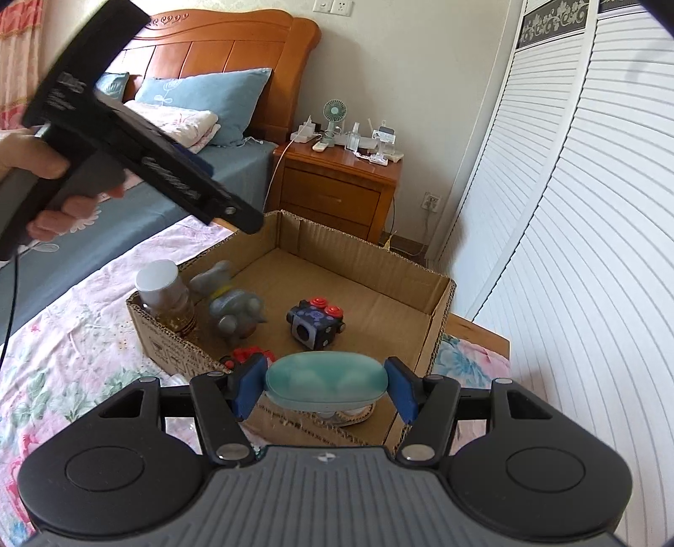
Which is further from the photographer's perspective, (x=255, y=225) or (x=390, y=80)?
(x=390, y=80)

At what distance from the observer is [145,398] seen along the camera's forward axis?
0.07m

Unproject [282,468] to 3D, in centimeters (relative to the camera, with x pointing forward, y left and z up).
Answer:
(5.2, 0.8, -3.4)

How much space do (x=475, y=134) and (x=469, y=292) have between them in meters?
0.76

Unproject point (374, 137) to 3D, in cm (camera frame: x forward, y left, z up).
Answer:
(110.1, -18.5, 57.8)

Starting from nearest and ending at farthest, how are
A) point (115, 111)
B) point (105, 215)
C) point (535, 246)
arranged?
point (115, 111) → point (535, 246) → point (105, 215)

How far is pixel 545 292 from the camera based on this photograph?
0.47 metres

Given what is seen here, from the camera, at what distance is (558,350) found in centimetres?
38.4

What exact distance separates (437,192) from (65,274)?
1.47 m

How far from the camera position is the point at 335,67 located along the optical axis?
1.16 metres

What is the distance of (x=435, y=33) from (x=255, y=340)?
142.6cm

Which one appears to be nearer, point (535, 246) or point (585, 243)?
point (585, 243)

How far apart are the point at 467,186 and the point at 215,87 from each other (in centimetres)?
117.6

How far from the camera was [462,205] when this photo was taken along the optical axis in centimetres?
132.0

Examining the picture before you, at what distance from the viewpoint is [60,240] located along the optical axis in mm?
513

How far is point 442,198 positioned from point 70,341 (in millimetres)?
1518

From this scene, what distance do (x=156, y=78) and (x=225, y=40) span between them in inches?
15.79

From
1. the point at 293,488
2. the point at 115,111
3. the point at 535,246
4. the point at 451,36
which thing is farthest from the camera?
the point at 451,36

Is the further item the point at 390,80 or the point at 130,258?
the point at 390,80

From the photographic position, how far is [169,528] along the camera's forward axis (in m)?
0.03

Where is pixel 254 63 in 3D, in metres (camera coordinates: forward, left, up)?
(1.092, 0.312, 0.981)

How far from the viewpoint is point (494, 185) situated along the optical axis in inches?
37.34

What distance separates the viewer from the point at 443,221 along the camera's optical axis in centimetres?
145.6
